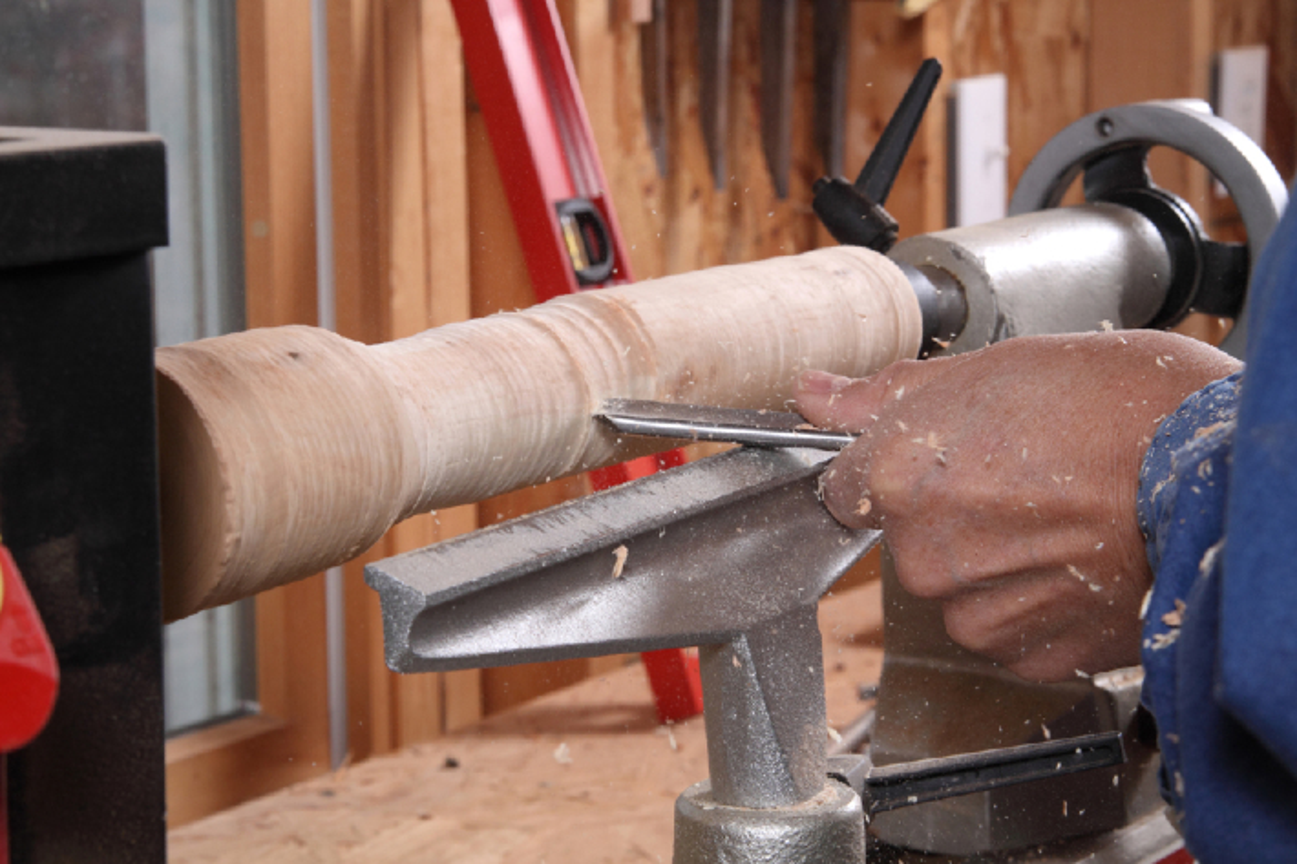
Measure the black tool handle located at (875, 174) to the wooden log on lathe located at (475, 406), straight line.
Options: 582 millimeters | 279 millimeters | 1214 millimeters
Answer: 279 millimeters
Pick the farther one: the metal chisel blade or the black tool handle located at (875, 174).
Options: the metal chisel blade | the black tool handle
Answer: the black tool handle
